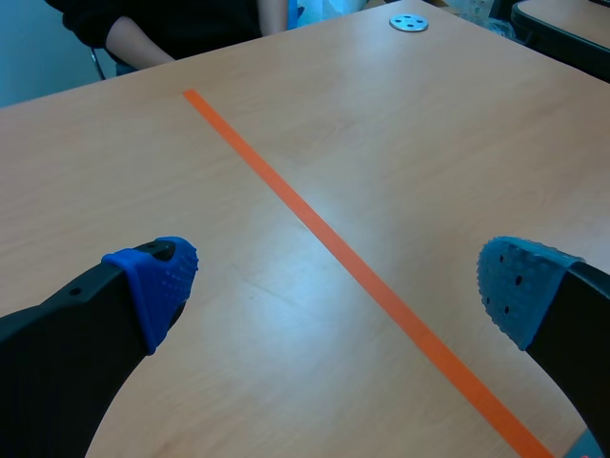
- Estimate the real-world distance between the spot at (354, 98) and the spot at (487, 55). [centimetres]
- 29.0 cm or so.
- In this image, which is closer: the spot at (548, 338) or the spot at (152, 189)?
- The spot at (548, 338), it seems.
- Find the distance between the spot at (354, 98) and the camera. [centimetres]
- Maybe 54.6 cm.
- How much distance separates the camera from the spot at (162, 92)? [centimetres]
- The camera is 53.8 cm from the spot at (162, 92).
